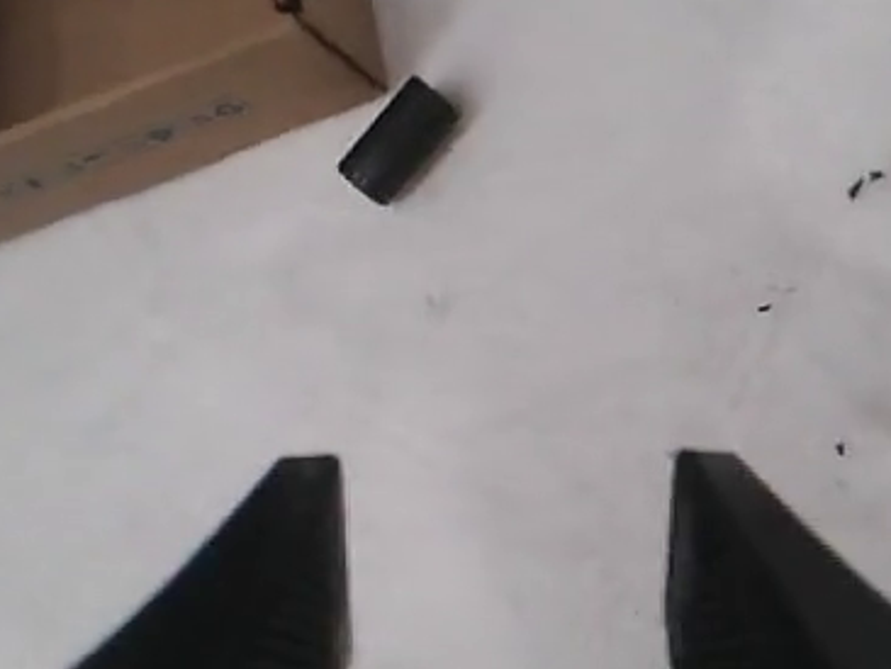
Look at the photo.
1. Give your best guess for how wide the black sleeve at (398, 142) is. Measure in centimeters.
1.8 cm
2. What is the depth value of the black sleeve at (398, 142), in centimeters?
31.2 cm
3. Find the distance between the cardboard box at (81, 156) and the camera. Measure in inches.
12.9 in
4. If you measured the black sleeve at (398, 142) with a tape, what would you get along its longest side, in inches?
1.3 in
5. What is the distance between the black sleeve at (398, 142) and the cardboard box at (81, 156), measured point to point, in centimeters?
8.9 cm
